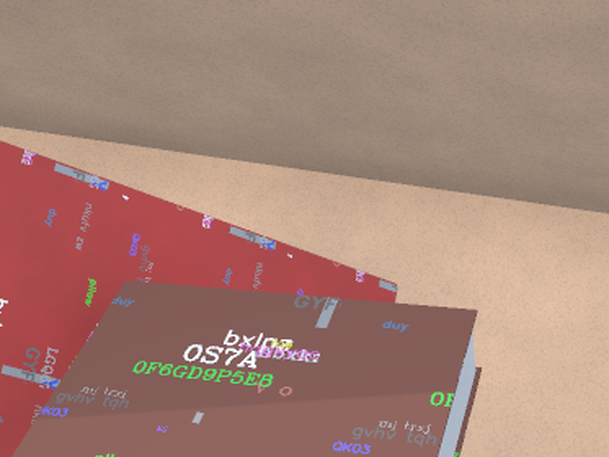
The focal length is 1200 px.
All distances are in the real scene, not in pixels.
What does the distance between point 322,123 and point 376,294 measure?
0.073 meters

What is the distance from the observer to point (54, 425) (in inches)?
13.47

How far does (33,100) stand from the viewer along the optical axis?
20.22 inches

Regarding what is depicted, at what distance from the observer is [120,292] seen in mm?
388

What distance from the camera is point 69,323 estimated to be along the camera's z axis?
394 millimetres

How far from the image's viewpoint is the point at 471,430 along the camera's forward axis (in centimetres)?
49.6

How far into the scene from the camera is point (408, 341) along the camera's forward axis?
34.9cm

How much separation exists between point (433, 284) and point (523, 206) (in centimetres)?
5.4

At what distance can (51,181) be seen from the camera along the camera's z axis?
39.8cm

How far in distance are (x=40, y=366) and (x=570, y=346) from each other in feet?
0.754

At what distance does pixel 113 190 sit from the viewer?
0.410 m

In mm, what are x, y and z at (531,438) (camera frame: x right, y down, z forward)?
(94, 87, 494)

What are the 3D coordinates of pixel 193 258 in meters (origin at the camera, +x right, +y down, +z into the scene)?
(-0.039, 0.011, 0.423)

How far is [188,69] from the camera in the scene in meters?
0.453

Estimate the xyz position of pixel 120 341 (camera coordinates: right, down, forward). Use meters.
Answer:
(-0.056, 0.035, 0.368)
